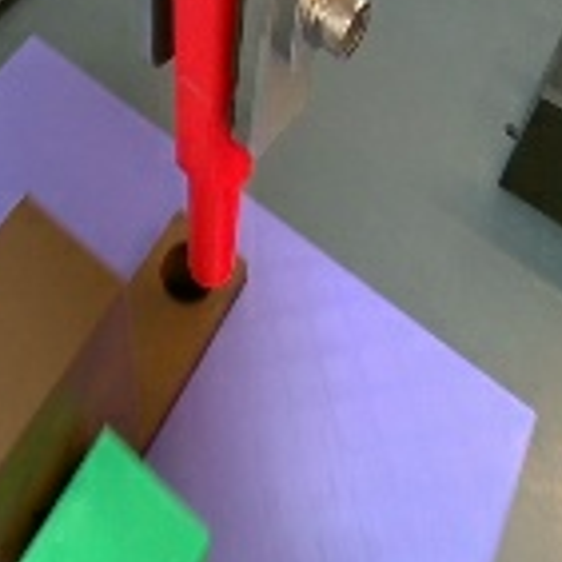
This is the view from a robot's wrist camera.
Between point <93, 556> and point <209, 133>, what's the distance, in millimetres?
76 mm

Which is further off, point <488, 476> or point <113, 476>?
point <488, 476>

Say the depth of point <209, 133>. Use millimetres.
149 mm

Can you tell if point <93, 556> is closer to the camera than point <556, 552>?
yes

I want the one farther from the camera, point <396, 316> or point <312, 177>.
point <312, 177>

